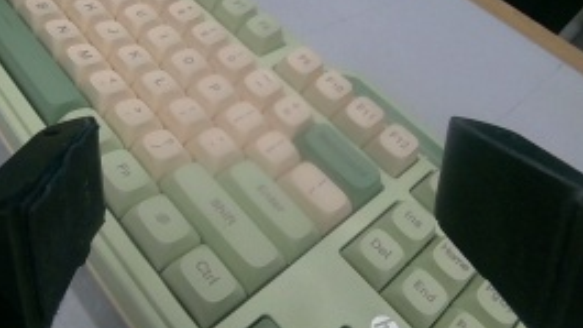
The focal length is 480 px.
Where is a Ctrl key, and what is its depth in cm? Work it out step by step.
Position in the image: (205, 287)
Edge pixels: (183, 257), (225, 314)
Apparent span = √((225 - 183)² + (314 - 257)²) = 71 px
Physical span ≈ 2.1 cm
Distance from the camera = focal length × physical span / apparent span = 480 × 2.1 / 71 = 14.2 cm
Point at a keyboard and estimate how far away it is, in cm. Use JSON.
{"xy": [293, 287], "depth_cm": 15.9}
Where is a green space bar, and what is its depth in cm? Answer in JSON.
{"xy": [47, 86], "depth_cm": 18.6}
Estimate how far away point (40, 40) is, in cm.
20.9
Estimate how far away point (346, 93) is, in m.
0.21
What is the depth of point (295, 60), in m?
0.22
